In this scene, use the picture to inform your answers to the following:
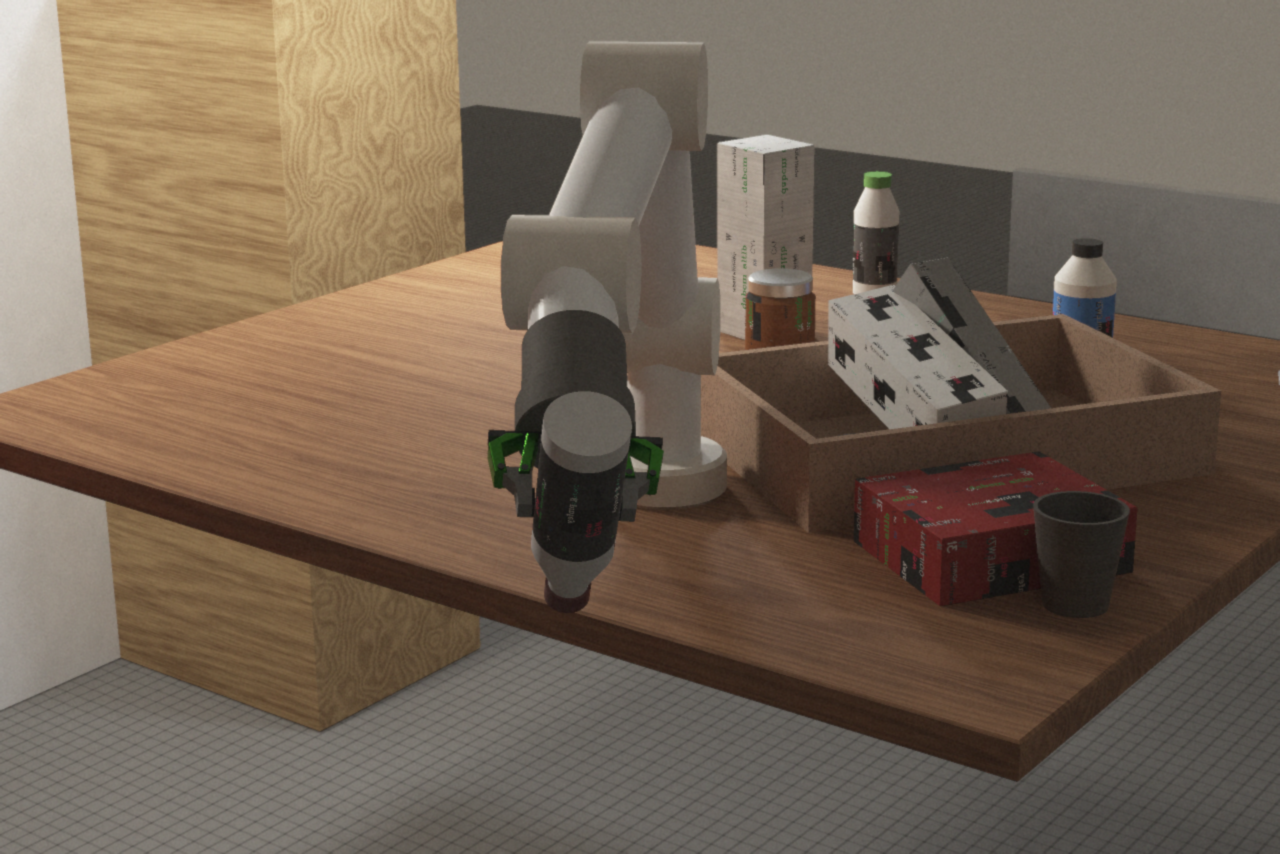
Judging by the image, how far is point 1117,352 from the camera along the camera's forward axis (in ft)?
6.278

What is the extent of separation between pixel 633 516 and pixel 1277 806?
6.088 feet

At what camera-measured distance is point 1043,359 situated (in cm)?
201.2

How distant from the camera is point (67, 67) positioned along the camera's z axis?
307.0 centimetres

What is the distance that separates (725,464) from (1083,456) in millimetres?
298

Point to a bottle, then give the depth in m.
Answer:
(875, 235), 2.342 m

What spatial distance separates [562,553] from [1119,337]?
3.511 feet

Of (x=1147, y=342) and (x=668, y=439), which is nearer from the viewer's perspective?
(x=668, y=439)

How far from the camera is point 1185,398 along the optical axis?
1.774 m

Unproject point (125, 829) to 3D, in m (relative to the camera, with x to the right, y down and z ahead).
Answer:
(-0.698, 0.546, 2.861)

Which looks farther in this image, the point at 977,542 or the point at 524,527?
the point at 524,527

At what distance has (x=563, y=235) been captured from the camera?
1.434 metres

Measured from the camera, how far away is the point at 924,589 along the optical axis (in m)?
1.564

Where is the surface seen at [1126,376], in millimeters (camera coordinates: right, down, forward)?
(439, -46, 1904)

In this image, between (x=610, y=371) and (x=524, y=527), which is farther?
(x=524, y=527)

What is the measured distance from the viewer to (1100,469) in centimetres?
176.6

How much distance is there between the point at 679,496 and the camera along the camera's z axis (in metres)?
1.734

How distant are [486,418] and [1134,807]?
1.339m
